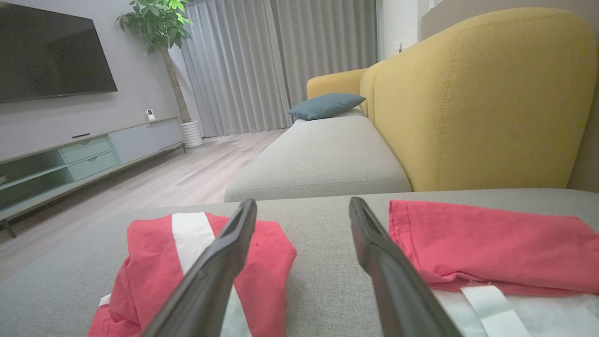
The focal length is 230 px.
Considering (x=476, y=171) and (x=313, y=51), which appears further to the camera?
(x=313, y=51)

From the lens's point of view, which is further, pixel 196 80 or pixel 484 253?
pixel 196 80

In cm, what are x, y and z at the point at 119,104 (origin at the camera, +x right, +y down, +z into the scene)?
(-205.6, -94.1, 256.9)

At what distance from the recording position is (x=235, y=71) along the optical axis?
365.8cm

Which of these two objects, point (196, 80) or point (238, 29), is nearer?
point (238, 29)

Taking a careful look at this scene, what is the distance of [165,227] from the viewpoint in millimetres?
228

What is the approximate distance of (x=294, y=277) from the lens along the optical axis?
0.869 feet

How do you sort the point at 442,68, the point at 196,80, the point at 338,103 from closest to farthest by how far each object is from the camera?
the point at 442,68 → the point at 338,103 → the point at 196,80

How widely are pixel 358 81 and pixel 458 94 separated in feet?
7.874

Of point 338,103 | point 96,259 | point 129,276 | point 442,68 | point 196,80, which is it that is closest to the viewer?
point 129,276

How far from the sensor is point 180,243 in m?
0.215

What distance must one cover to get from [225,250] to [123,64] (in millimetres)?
3595

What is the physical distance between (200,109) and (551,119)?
172.44 inches

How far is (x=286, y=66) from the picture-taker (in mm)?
3531

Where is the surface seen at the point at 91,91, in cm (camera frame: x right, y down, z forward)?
(-205.8, -94.5, 219.5)

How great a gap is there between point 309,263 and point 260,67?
152.88 inches

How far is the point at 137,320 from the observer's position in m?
0.208

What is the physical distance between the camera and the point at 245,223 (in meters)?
0.094

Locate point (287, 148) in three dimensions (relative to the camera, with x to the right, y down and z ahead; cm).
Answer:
(-5.0, -15.5, 92.5)

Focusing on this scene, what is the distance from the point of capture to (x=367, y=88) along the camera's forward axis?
1.706 metres

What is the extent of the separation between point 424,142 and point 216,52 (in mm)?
3978

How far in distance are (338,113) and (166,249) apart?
167.7cm

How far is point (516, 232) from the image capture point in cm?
23.1
